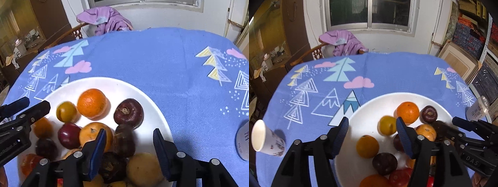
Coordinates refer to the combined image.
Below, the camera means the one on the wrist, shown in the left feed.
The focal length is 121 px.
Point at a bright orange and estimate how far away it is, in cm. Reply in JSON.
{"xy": [92, 103], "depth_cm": 16.0}
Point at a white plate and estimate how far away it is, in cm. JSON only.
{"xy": [155, 108], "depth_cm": 15.2}
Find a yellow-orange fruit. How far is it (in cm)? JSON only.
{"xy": [66, 112], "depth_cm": 16.8}
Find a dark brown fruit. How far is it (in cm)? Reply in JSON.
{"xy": [124, 140], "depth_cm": 12.6}
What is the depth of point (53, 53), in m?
0.381
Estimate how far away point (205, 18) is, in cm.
79.2
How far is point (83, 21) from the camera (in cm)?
78.6
